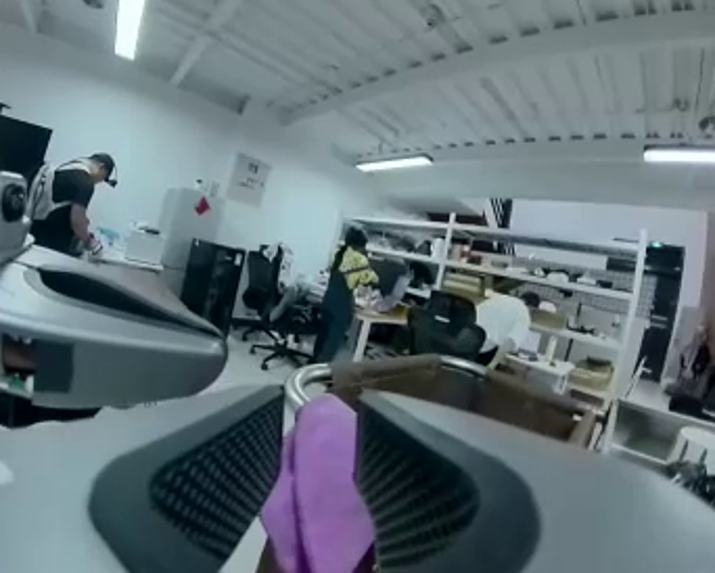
Q: distance between the spot at (254,413) and the spot at (469,452) in inches? Number only. 2.3
Distance of the spot at (239,484) from the lens in inches? Number only. 3.3
How far off is the spot at (419,479) from whoever took this picture in inches? Number only. 3.2
The spot at (254,471) is how far from the camera in inches? Number only. 3.6
I'd like the distance from the camera to the spot at (469,452). Use inches. Number only. 2.8
Let me know whether the spot at (254,413) is farther from the camera than 5.9 inches. True or false? False
So how far away from us is the spot at (226,419) in this picture in inches? Number only. 3.2
